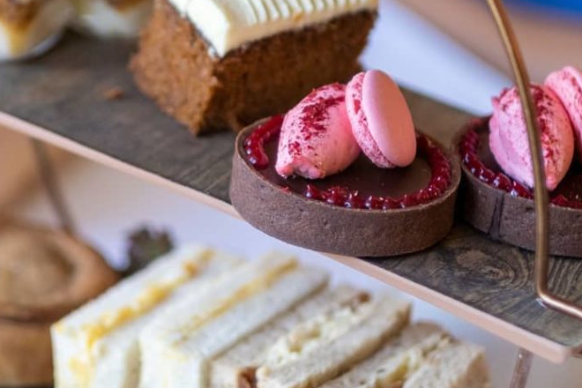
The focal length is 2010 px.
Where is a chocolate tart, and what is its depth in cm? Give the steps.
Position in the image: (346, 199)
Edges: (231, 187), (452, 210)
Size in the image = sqrt((452 - 231)^2 + (210 - 187)^2) = 222 px
Real size ≈ 6.7 cm
Depth = focal length * real size / size in the image = 2010 * 6.7 / 222 = 60.7 cm
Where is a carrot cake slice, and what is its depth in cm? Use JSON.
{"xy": [253, 30], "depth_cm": 66.7}
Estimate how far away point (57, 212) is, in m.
0.88
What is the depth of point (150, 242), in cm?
79.6
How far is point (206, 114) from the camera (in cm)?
67.7
